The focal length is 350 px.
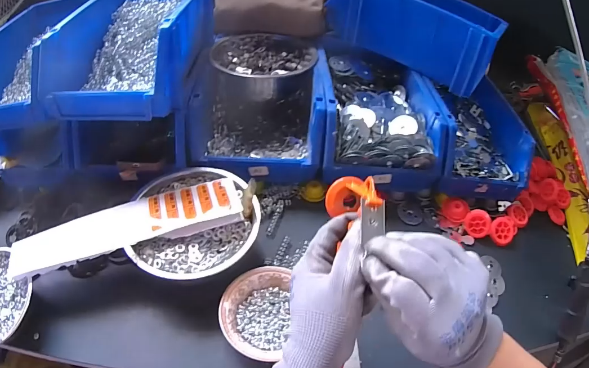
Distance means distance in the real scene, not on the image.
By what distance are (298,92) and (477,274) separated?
58.3 cm

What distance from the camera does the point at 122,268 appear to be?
0.45 m

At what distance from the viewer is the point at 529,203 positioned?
0.58 metres

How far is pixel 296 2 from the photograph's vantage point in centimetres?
61.2

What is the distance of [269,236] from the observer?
0.51 meters

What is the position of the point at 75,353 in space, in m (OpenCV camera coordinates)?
(-0.292, 0.222, 0.353)

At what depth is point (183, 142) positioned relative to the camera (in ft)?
1.62

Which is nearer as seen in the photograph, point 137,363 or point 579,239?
point 137,363

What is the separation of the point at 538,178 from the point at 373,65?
448mm

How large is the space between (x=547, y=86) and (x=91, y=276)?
110.5cm

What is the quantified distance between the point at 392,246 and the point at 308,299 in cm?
7.5

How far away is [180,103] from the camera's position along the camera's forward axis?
18.67 inches

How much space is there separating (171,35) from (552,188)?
761 millimetres

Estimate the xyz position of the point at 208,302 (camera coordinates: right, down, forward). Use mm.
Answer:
(-115, 158, 434)

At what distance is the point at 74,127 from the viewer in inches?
18.46

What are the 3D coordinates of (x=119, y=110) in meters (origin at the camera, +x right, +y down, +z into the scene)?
(-0.226, -0.102, 0.405)

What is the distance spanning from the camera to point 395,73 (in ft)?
2.33

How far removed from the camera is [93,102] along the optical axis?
393 mm

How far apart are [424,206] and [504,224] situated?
160mm
